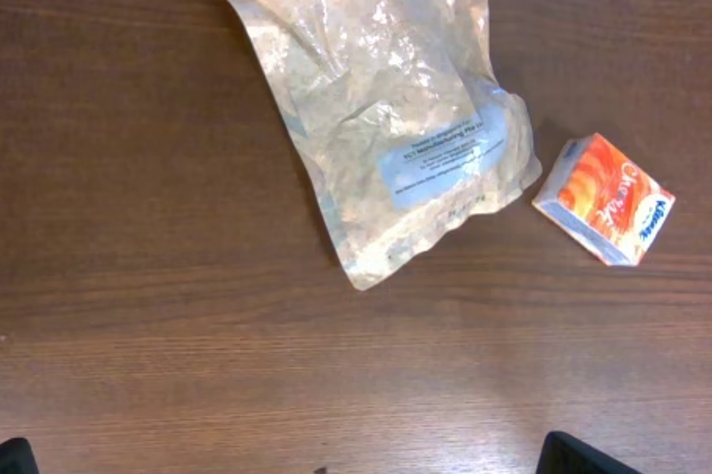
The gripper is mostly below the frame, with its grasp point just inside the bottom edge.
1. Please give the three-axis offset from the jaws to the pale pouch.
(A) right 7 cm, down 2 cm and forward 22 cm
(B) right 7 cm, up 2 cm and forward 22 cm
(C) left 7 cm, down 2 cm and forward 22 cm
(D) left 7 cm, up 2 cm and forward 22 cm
(B)
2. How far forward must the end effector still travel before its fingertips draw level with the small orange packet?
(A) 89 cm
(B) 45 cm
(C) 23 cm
(C)
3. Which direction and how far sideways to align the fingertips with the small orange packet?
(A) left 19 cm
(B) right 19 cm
(B)
